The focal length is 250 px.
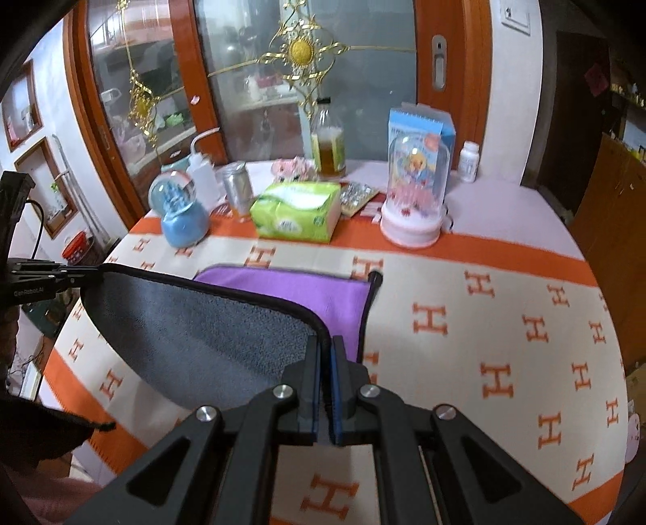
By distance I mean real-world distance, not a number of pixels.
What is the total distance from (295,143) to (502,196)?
2.023ft

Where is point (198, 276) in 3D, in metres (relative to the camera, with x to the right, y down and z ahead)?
(-0.206, -0.001, 0.371)

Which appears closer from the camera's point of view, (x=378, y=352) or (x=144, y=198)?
(x=378, y=352)

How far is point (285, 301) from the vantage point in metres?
0.133

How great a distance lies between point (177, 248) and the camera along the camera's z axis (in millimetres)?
443

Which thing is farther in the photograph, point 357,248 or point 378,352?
point 357,248

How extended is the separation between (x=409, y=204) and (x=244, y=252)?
0.283 meters

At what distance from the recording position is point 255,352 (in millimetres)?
128

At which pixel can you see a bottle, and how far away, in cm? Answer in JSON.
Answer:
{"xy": [328, 141], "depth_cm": 48.5}

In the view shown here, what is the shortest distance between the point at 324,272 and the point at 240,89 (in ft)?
2.137

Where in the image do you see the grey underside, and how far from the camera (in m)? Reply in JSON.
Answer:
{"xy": [194, 331], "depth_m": 0.142}

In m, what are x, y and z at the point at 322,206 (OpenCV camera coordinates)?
(-0.002, -0.107, 0.363)

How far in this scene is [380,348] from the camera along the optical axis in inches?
10.85

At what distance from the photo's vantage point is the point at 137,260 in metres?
0.436

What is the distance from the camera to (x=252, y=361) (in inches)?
5.08

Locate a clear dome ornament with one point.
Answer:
(414, 194)

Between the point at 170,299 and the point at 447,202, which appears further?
the point at 447,202

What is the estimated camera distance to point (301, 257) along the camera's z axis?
15.26 inches

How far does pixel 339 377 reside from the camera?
8.3 cm

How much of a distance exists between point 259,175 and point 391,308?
0.522m
